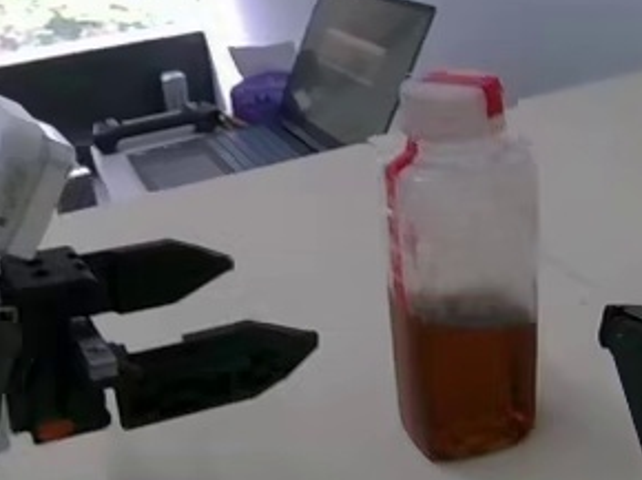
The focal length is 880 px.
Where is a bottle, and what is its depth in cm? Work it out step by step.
Position in the image: (466, 299)
Edge pixels: (457, 73), (471, 455)
Span in the image = sqrt((471 - 457)^2 + (455 - 73)^2) = 382 px
Physical span ≈ 15.9 cm
Distance = focal length * physical span / span in the image = 880 * 15.9 / 382 = 36.6 cm
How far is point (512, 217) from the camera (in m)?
0.33
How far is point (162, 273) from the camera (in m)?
0.36
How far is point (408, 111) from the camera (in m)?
0.34
